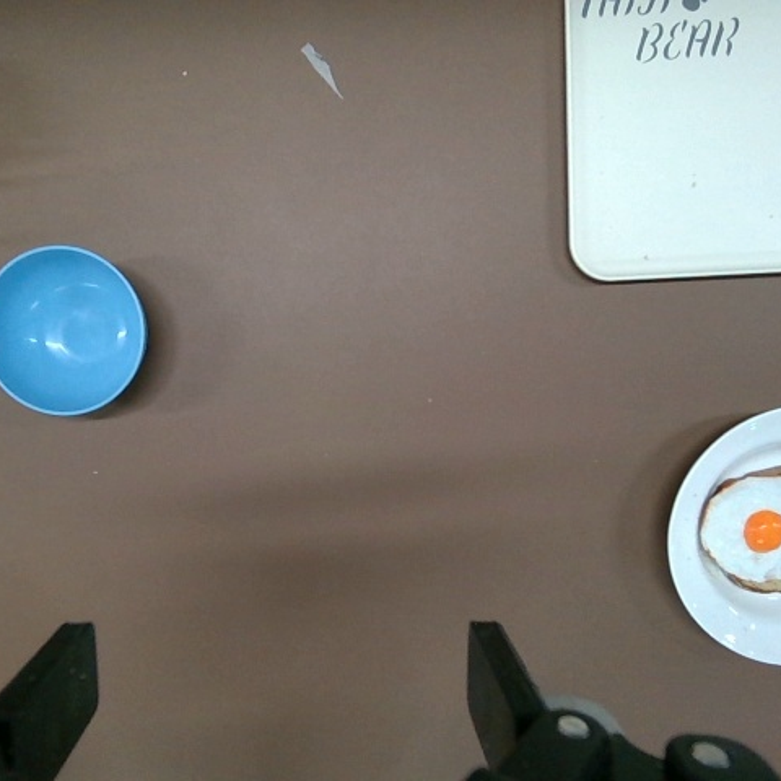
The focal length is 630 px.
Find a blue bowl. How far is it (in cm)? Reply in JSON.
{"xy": [64, 332], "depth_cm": 54.0}
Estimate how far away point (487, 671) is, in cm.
12.9
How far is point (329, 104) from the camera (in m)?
0.528
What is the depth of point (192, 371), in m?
0.551
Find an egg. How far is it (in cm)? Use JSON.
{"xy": [762, 524], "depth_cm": 52.8}
